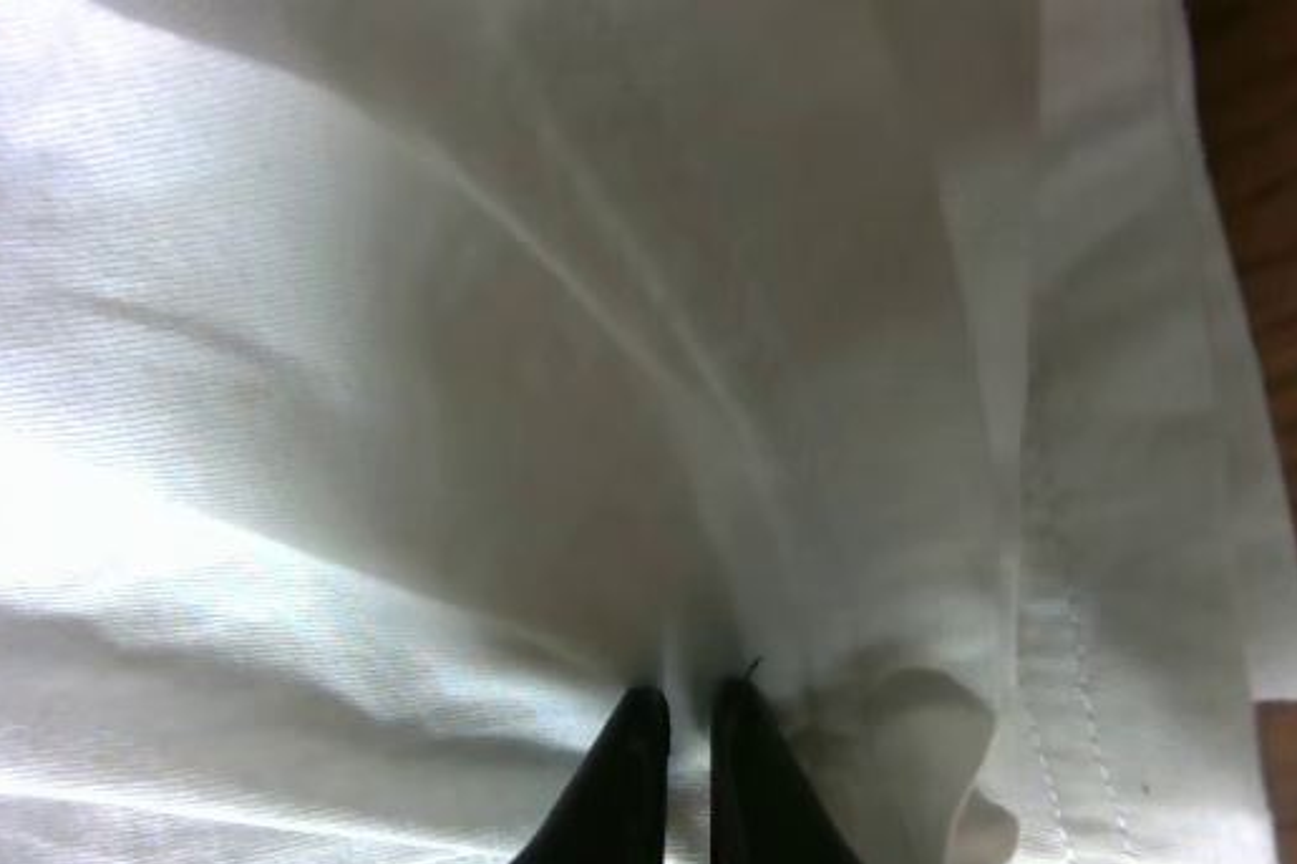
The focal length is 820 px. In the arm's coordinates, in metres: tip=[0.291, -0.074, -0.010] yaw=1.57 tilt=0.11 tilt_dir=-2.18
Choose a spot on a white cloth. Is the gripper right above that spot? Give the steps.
White cloth: pixel (477, 331)
Spot straight below the gripper: (690, 733)
Offset right in the image ~ -0.022 m
Offset up in the image ~ 0.048 m
Image right, in the arm's axes = (cos(yaw), sin(yaw)) = (cos(1.57), sin(1.57)) = (0.001, 1.000)
Image up, in the arm's axes = (-sin(yaw), cos(yaw)) = (-1.000, 0.001)
Move = offset right * image right + offset up * image up = -0.022 * (0.001, 1.000) + 0.048 * (-1.000, 0.001) = (-0.048, -0.022) m
New position = tip + move = (0.291, -0.074) + (-0.048, -0.022) = (0.243, -0.096) m
Length of the move = sqrt((-0.048)**2 + (-0.022)**2) = 0.053 m
Lined up (within 0.02 m)? 0.053 >= 0.02, so no
